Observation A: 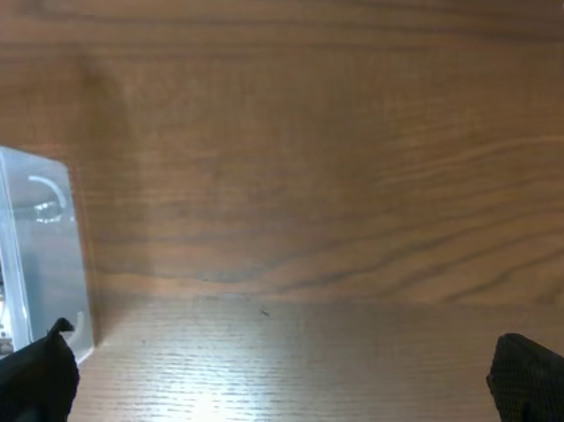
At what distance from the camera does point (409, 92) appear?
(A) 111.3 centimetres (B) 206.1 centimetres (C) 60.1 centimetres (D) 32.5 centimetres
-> (D) 32.5 centimetres
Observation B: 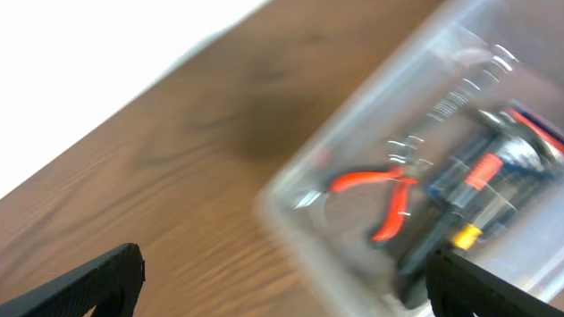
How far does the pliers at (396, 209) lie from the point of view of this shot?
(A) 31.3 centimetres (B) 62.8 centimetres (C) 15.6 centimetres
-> (A) 31.3 centimetres
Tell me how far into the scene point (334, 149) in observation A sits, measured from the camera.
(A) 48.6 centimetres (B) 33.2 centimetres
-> (B) 33.2 centimetres
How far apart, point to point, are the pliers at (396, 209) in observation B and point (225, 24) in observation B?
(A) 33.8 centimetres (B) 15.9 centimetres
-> (A) 33.8 centimetres
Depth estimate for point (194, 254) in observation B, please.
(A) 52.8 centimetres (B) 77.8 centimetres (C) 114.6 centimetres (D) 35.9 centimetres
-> (D) 35.9 centimetres
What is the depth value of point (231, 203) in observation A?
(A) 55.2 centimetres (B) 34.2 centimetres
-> (B) 34.2 centimetres
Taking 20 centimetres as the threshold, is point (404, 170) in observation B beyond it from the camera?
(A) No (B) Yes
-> (B) Yes
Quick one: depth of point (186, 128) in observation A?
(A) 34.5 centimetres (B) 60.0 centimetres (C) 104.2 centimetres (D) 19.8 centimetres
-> (A) 34.5 centimetres
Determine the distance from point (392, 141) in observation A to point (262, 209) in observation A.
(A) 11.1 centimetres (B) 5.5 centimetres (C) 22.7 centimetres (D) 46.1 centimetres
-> (A) 11.1 centimetres
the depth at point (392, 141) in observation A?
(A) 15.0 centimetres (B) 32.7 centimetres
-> (B) 32.7 centimetres
